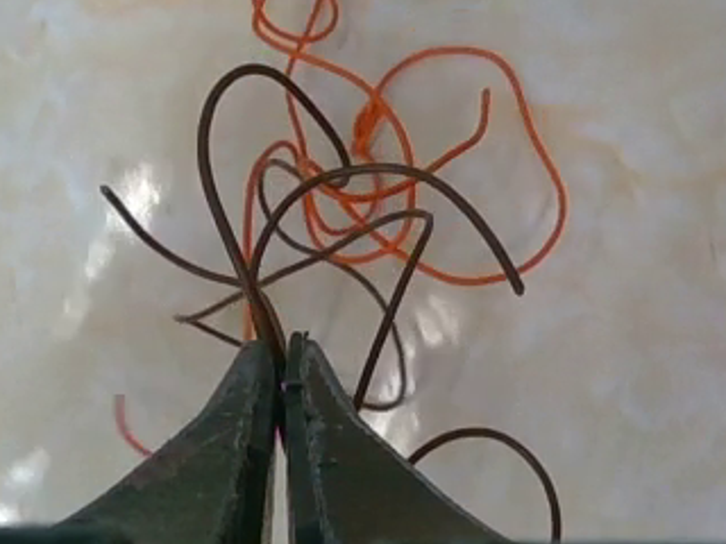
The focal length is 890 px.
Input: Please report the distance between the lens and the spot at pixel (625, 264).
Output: Roughly 0.240 m.
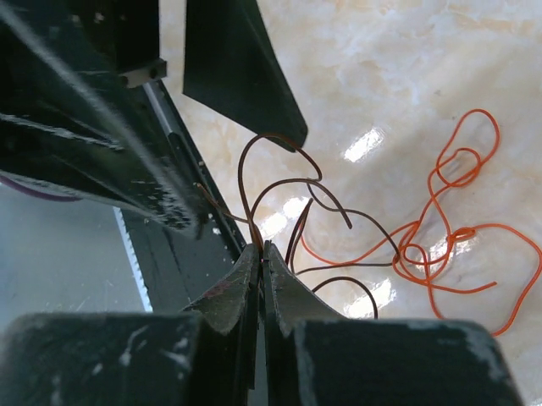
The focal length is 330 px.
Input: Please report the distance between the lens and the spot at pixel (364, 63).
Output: Roughly 0.272 m.
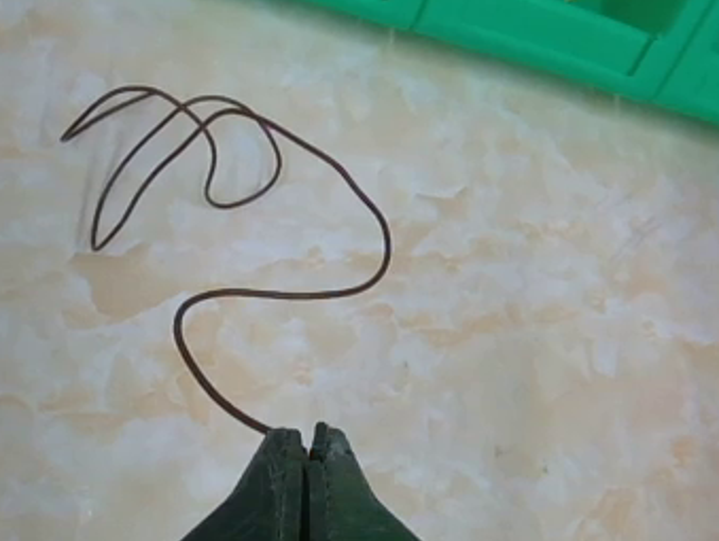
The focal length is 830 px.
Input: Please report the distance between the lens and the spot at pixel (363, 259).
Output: Roughly 0.353 m.
